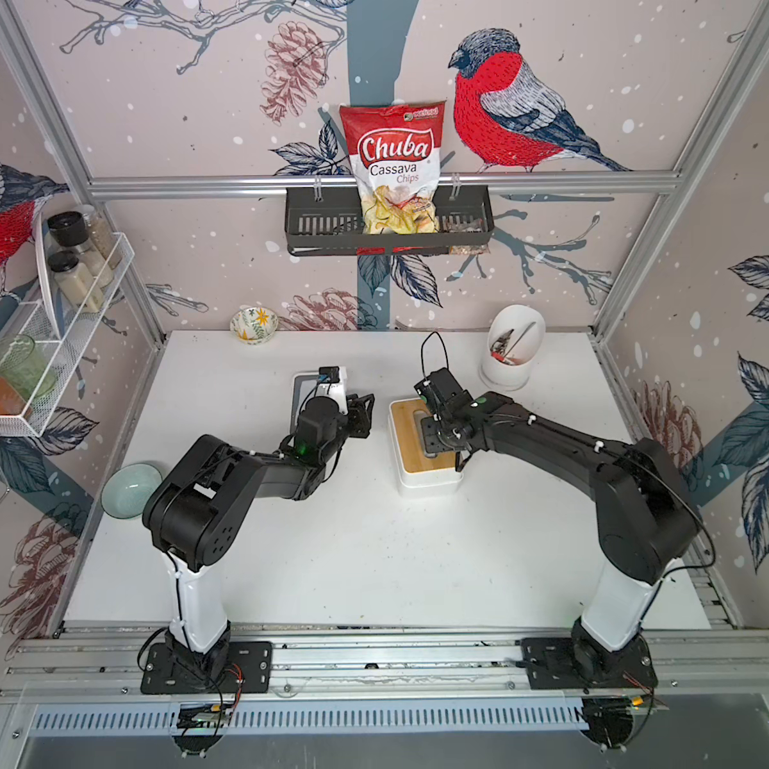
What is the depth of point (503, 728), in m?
0.699
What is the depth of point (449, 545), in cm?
87.7
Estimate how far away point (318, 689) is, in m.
0.732
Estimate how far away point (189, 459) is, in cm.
54.7
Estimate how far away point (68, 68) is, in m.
0.791
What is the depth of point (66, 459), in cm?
90.0
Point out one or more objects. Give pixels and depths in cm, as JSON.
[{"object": "aluminium horizontal frame bar", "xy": [562, 184], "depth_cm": 96.1}, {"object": "floral ceramic bowl", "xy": [252, 325], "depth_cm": 122.3}, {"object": "red Chuba chips bag", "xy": [396, 150], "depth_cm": 81.1}, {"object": "aluminium base rail", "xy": [93, 664], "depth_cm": 75.7}, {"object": "white utensil holder cup", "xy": [516, 336], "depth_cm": 105.7}, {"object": "green glass cup", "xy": [15, 360], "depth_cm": 71.3}]
